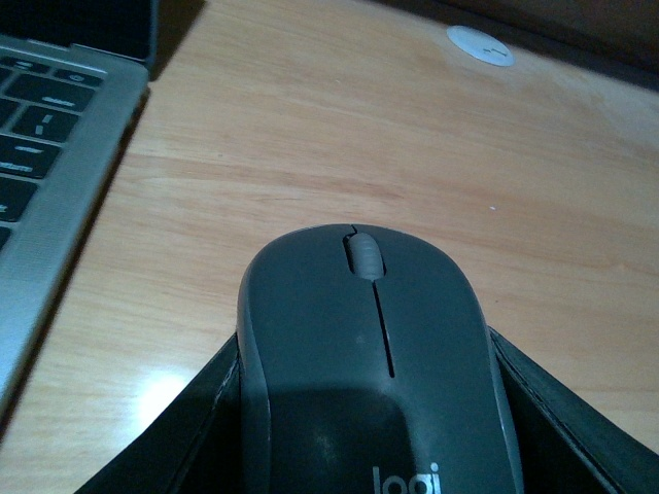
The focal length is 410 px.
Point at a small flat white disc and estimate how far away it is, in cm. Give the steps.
Position in the image: (481, 46)
Edge pixels: (446, 29), (514, 62)
Size in the image = √((514 - 446)² + (62 - 29)²) = 76 px
Actual size ≈ 7.3 cm
Depth = focal length · actual size / size in the image = 410 · 7.3 / 76 = 39.4 cm
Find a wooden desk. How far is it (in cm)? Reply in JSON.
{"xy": [310, 135], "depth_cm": 21.7}
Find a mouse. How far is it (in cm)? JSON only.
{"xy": [371, 360], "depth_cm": 7.7}
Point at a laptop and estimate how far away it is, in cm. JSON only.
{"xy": [51, 154], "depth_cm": 13.8}
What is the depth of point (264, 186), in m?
0.18
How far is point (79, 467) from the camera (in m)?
0.10
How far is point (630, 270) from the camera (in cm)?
21.8
